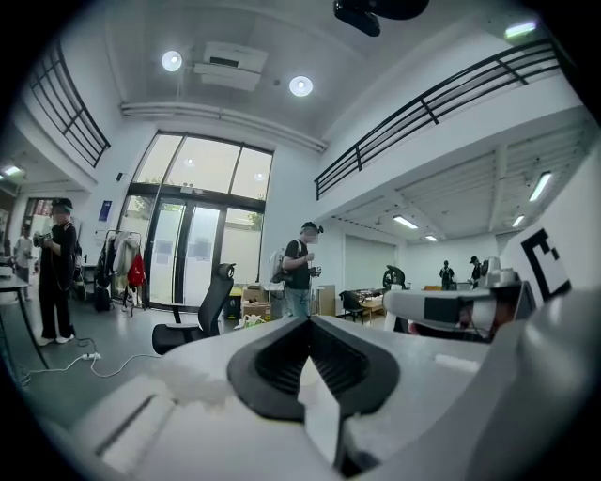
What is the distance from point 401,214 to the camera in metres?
3.194

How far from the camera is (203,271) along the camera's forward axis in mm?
2653

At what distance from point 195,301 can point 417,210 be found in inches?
213.94

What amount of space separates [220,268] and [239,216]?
2.114 m

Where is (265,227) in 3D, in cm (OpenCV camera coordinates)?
(-85.7, -33.8, 311.2)

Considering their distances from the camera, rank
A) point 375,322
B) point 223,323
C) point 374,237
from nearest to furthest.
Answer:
1. point 223,323
2. point 375,322
3. point 374,237

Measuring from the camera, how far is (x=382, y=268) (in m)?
4.753

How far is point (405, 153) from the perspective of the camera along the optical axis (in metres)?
1.545

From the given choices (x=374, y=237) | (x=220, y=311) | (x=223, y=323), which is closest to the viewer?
(x=220, y=311)

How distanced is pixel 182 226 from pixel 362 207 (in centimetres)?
407.4

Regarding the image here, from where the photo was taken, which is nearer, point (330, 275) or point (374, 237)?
point (330, 275)

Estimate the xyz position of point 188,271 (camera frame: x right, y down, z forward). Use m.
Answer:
(-2.448, 0.620, 2.502)

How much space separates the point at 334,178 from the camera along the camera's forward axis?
3199mm

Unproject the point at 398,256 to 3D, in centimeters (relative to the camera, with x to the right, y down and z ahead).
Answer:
(393.0, 58.2, 521.9)

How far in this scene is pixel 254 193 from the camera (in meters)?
3.346

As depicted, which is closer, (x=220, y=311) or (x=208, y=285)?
(x=220, y=311)

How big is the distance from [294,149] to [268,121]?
107.9 centimetres

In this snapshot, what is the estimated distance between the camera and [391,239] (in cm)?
510.7

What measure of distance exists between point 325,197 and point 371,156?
4.305ft

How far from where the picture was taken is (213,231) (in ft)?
9.362

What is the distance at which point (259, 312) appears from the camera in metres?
2.195

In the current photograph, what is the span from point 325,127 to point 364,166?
212.2 cm

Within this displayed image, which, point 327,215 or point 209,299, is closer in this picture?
point 209,299
